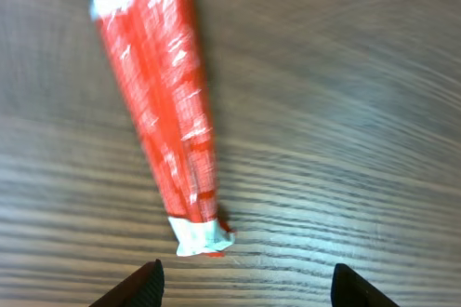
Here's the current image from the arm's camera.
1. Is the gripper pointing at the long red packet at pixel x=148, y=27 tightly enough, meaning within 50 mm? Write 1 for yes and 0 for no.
0
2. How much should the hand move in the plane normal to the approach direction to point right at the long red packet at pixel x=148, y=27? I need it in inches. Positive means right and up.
(-1.4, 2.8)
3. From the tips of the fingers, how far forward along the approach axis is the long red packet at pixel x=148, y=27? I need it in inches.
1.7
